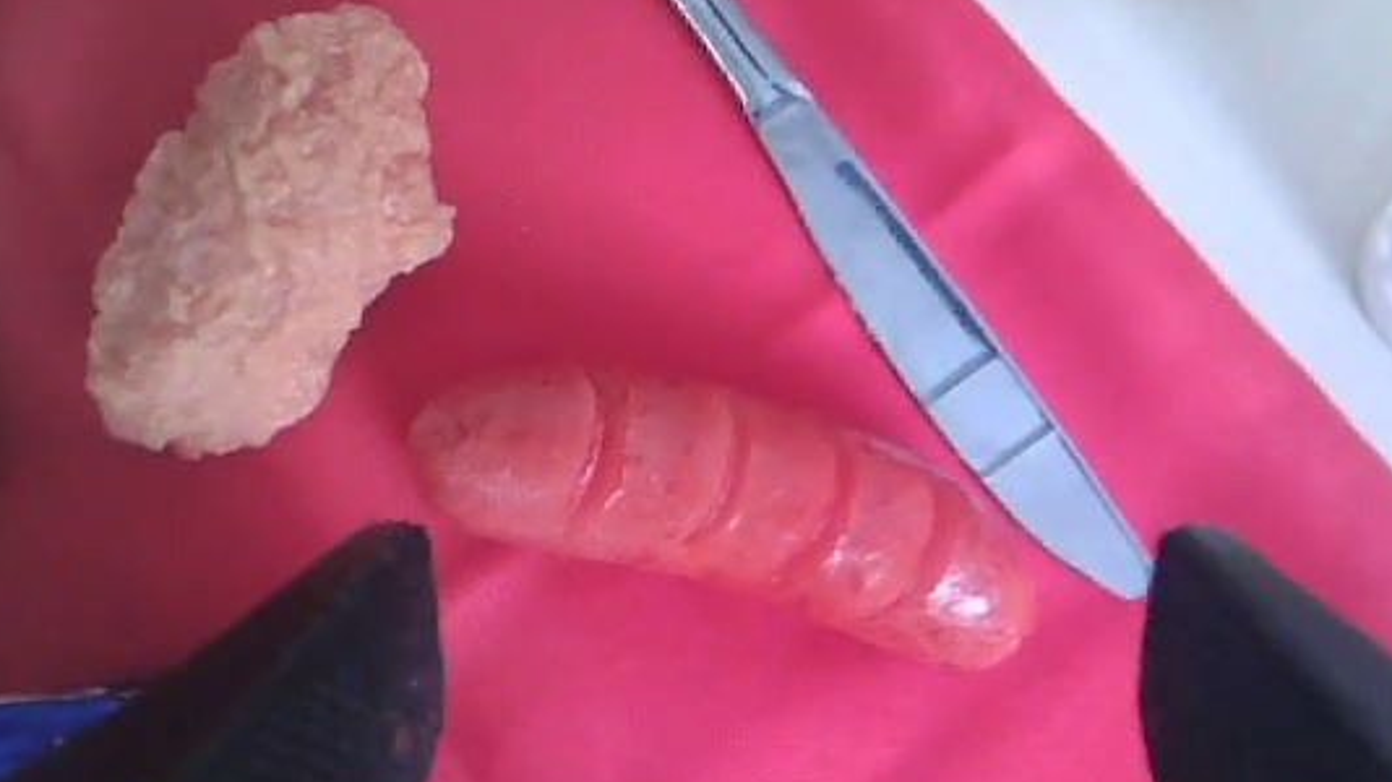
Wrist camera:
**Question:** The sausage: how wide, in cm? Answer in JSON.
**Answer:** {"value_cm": 2.7}

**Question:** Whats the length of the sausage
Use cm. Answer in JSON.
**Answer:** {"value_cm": 9.4}

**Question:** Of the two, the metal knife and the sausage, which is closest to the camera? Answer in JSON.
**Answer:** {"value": "sausage"}

